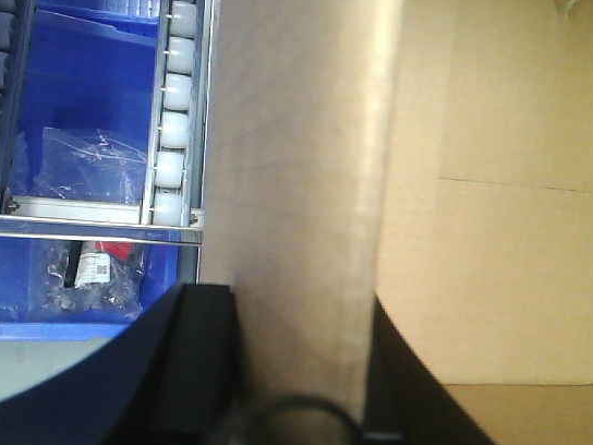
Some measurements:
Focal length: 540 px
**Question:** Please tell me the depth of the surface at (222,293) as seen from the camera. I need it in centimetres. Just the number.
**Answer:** 11.3

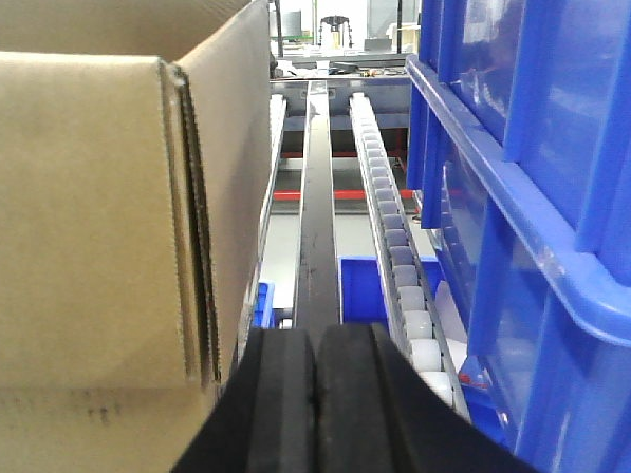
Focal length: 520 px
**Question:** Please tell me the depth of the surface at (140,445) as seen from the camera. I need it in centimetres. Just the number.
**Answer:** 22.9

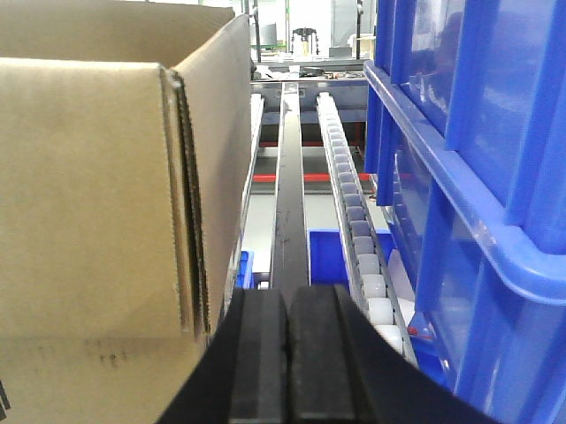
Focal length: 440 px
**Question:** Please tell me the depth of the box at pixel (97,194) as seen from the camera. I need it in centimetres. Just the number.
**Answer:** 17.0

